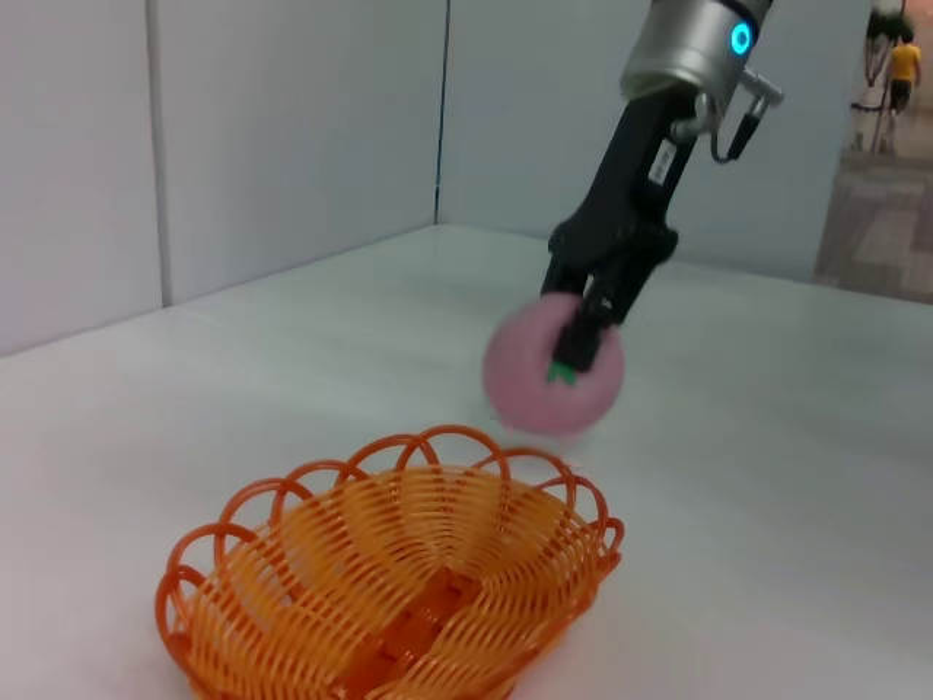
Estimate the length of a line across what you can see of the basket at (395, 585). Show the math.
Real span ≈ 14.2 cm
Opposite edges: (168, 562), (618, 562)
Apparent span = 618 − 168 = 450 px
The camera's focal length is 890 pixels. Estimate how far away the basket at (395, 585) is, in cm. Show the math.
Distance from the camera = focal length × real span ÷ apparent span = 890 × 14.2 ÷ 450 = 28.1 cm
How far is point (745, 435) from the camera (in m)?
0.463
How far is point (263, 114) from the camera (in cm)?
64.8
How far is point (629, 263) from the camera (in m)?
0.393
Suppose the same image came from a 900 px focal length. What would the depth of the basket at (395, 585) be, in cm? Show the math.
Distance from the camera = focal length × real span ÷ apparent span = 900 × 14.2 ÷ 450 = 28.4 cm
